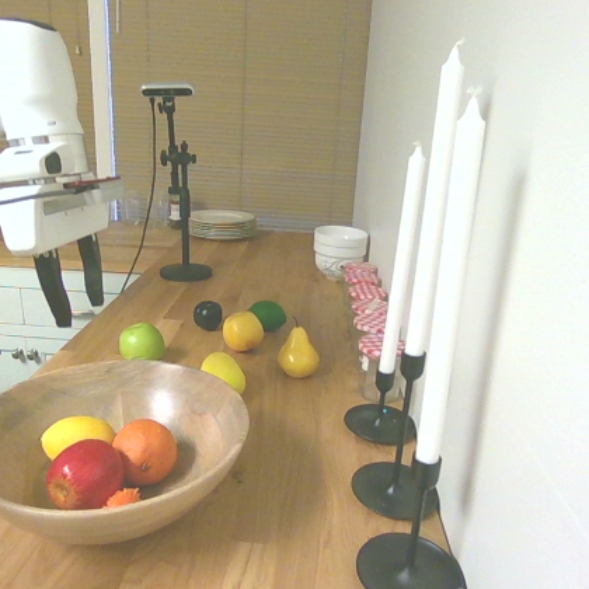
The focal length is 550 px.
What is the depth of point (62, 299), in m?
0.65
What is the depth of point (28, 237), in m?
0.58
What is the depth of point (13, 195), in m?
0.58
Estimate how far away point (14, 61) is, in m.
0.59
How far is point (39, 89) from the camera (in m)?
0.60
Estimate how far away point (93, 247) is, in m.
0.73
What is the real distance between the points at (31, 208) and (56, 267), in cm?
8.5
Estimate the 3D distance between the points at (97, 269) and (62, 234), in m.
0.10
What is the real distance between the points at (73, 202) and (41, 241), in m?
0.10
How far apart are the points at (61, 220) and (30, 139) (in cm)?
9.5
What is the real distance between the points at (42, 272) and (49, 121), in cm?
17.2
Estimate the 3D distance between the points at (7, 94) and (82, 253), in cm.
21.2
